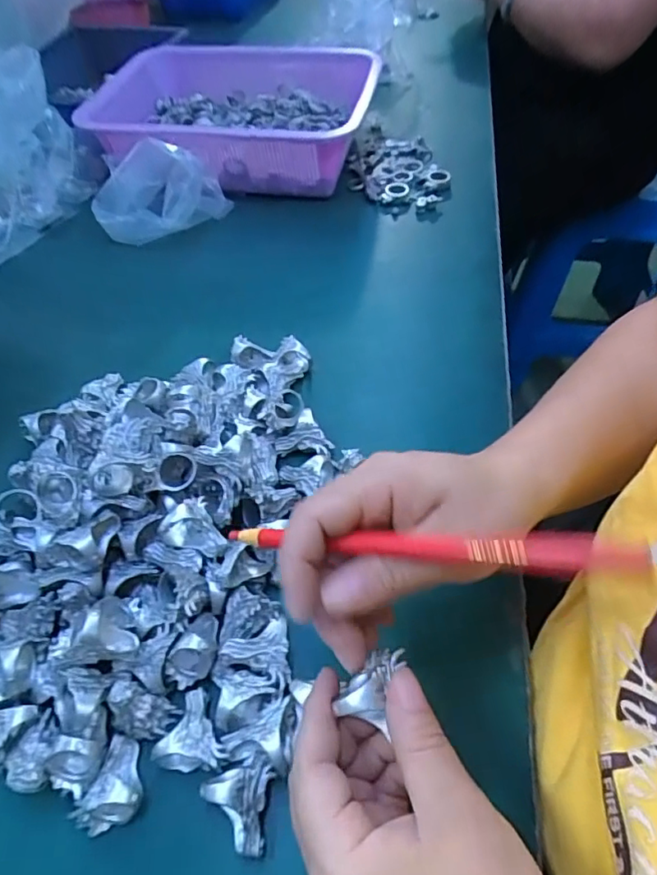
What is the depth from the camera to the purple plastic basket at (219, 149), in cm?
57.5
